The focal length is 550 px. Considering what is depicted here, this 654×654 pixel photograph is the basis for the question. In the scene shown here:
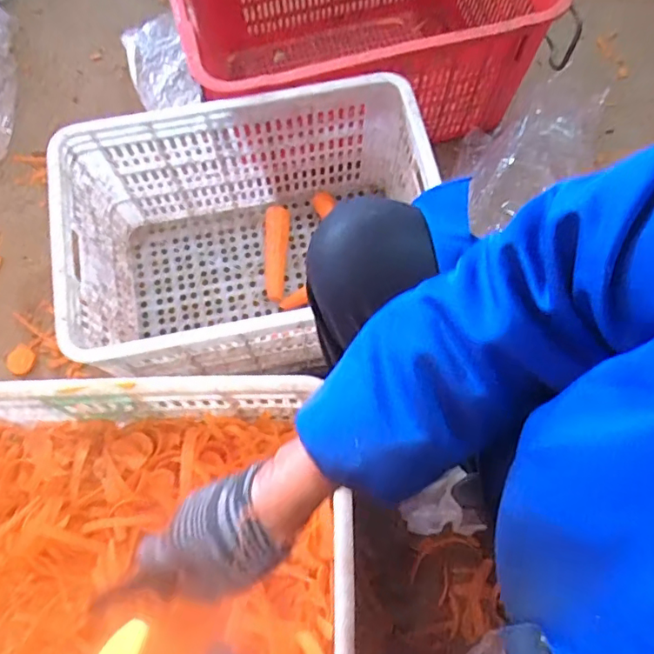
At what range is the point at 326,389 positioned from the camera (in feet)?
1.331

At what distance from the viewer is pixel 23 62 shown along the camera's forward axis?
124.1cm

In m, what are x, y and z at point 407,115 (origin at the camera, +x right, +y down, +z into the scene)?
(0.122, -0.322, 0.838)

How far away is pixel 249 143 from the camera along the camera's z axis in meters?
0.908

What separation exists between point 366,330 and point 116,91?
43.53 inches

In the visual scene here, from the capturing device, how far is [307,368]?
3.098 ft

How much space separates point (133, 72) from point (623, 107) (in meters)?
1.089

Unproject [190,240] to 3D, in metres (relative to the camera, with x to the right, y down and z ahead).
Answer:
(-0.262, -0.165, 1.052)

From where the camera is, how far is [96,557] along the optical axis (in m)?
0.694

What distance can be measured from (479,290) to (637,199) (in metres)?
0.108

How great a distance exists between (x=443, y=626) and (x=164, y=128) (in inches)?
33.81

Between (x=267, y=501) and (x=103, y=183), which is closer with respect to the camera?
(x=267, y=501)

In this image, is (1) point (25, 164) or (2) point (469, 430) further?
(1) point (25, 164)

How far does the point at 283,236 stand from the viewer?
1050mm

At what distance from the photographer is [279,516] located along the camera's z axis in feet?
1.299

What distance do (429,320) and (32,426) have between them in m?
0.601

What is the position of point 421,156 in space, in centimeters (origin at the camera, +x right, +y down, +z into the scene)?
(13.4, -24.2, 78.3)

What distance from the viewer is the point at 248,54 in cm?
122.4

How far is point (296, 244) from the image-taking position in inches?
41.35

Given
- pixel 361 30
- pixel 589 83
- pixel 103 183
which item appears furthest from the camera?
pixel 361 30

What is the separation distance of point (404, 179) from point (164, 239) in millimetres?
470

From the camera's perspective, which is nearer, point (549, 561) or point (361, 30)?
point (549, 561)

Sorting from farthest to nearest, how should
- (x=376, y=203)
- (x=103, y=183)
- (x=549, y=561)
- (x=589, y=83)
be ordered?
(x=589, y=83), (x=103, y=183), (x=376, y=203), (x=549, y=561)
